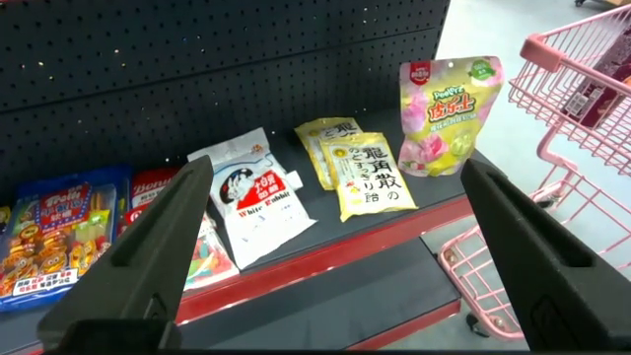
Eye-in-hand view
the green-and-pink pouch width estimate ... 15.2cm
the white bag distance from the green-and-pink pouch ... 34.5cm
